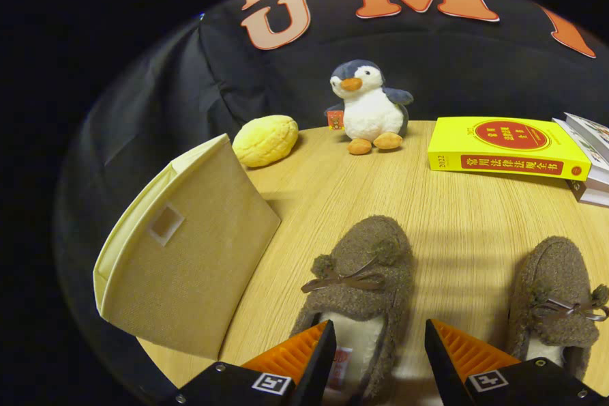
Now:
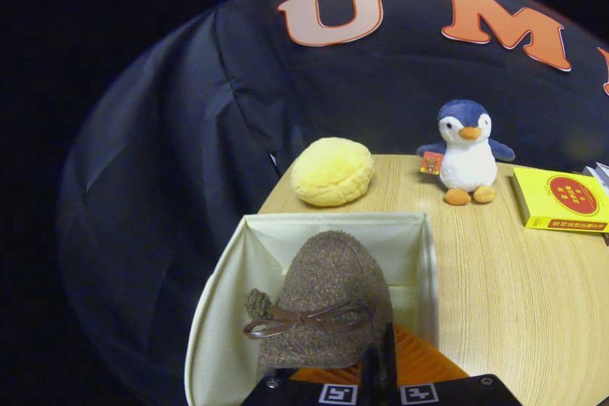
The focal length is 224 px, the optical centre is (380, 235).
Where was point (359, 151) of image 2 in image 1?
[278, 120]
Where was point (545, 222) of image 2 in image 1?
[455, 161]
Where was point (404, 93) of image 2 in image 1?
hidden
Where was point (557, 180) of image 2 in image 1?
[491, 123]
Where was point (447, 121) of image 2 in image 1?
[332, 80]
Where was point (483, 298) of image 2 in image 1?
[331, 234]
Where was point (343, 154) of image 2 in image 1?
[263, 123]
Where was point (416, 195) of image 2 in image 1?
[328, 151]
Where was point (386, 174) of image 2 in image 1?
[315, 139]
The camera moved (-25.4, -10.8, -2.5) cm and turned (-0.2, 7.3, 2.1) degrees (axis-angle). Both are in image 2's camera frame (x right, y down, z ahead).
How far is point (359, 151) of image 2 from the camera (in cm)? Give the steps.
In image 1: (278, 120)
Lens distortion: too large to triangulate
Depth ≈ 40.2 cm
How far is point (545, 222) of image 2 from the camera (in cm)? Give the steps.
In image 1: (455, 161)
Lens distortion: too large to triangulate
Depth ≈ 35.0 cm
